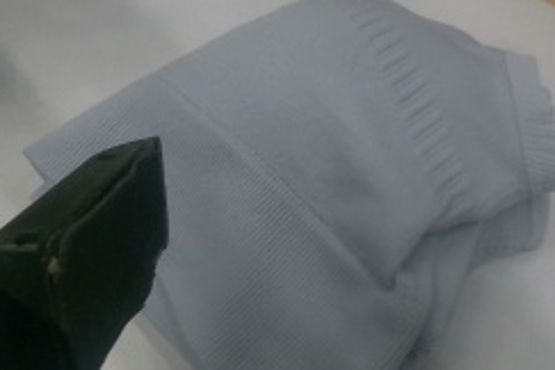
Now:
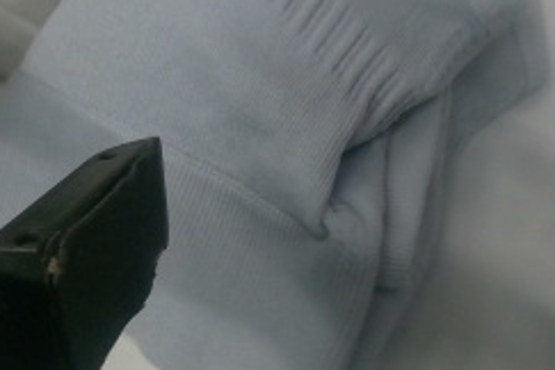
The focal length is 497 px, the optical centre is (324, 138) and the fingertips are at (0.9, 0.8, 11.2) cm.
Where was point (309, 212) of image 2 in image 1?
[389, 265]
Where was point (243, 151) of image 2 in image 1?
[343, 204]
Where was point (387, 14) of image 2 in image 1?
[472, 151]
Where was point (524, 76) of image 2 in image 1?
[528, 236]
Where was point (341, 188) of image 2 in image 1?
[412, 258]
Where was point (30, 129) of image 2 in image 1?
[153, 122]
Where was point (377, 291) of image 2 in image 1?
[411, 351]
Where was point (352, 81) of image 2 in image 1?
[441, 185]
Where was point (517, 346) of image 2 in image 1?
out of view
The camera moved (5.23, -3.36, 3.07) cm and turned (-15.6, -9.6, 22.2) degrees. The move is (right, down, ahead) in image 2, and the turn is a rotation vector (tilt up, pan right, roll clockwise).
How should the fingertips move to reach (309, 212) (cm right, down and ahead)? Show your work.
In image 1: (389, 265)
Lens distortion: small
Without the rotation = (389, 265) rotated by (15.6, 9.6, -22.2) degrees = (491, 82)
Disparity in x = 491 - 309 = 182 px
Pixels from centre = 491 - 324 = 167 px
Depth = (focal length × move right - pixels from centre × move ahead) / disparity = (497 × 5.23 - 167 × 3.07) / 182 = (2599.31 - 512.69) / 182 = 2086.62 / 182 = 11.5 cm
Right of the camera = (x - centre x) × depth / focal length = (309 - 324) × 11.5 / 497 = -0.3 cm
Down from the camera = (y - centre y) × depth / focal length = (212 - 138) × 11.5 / 497 = 1.7 cm
From the fingertips = (right, down, depth) - fingertips = (-0.3, 1.7, 11.5) - (0.9, 0.8, 11.2) = (-1.2, 0.9, 0.3) cm
Between the fingers? yes
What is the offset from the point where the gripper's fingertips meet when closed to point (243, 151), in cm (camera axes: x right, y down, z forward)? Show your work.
In image 1: (343, 204)
Lens distortion: small
Without the rotation = (343, 204) rotated by (15.6, 9.6, -22.2) degrees = (424, 42)
Disparity in x = 424 - 243 = 181 px
Pixels from centre = 424 - 324 = 100 px
Depth = (focal length × move right - pixels from centre × move ahead) / disparity = (497 × 5.23 - 100 × 3.07) / 181 = (2599.31 - 307) / 181 = 2292.31 / 181 = 12.7 cm
Right of the camera = (x - centre x) × depth / focal length = (243 - 324) × 12.7 / 497 = -2.1 cm
Down from the camera = (y - centre y) × depth / focal length = (151 - 138) × 12.7 / 497 = 0.3 cm
From the fingertips = (right, down, depth) - fingertips = (-2.1, 0.3, 12.7) - (0.9, 0.8, 11.2) = (-3.0, -0.5, 1.5) cm
Between the fingers? no
